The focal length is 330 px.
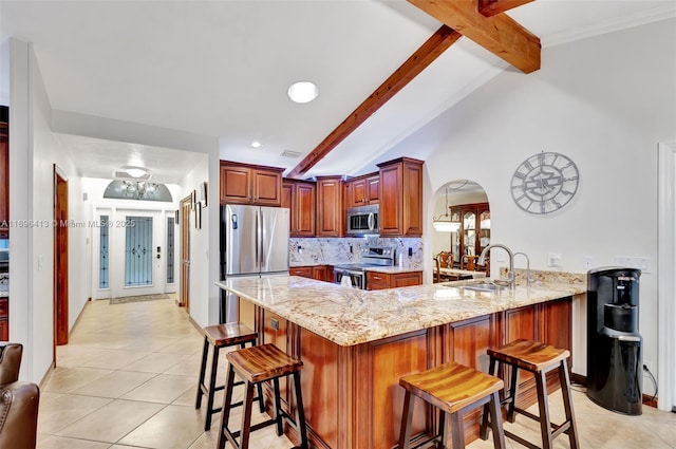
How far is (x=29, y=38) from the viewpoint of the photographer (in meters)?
2.39

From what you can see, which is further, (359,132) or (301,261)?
(301,261)

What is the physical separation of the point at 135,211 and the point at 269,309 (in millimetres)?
6543

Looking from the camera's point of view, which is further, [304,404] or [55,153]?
[55,153]

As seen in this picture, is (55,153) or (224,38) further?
(55,153)

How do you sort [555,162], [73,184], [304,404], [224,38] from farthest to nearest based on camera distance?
[73,184] > [555,162] > [224,38] > [304,404]

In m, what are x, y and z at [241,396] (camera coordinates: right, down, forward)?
(-0.80, 1.42, 2.69)

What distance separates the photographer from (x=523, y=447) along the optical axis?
2.07m

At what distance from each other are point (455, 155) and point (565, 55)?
1.46m

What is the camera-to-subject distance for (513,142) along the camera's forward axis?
3.51m

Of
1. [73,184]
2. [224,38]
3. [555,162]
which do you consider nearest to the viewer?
[224,38]

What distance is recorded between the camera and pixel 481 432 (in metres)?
2.18

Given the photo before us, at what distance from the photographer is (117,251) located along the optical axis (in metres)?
6.93

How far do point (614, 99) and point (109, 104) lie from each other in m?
4.66

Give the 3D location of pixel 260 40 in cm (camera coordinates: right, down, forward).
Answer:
(-66, -156, 277)

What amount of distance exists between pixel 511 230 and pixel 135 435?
376 centimetres

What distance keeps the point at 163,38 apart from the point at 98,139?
1.53m

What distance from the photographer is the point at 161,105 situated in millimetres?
3357

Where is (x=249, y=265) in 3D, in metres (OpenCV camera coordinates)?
(-1.17, 0.55, 4.34)

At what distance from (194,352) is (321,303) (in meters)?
2.51

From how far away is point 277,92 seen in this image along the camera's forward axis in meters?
3.42

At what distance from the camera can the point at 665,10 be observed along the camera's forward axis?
256 cm

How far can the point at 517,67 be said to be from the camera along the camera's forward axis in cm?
332
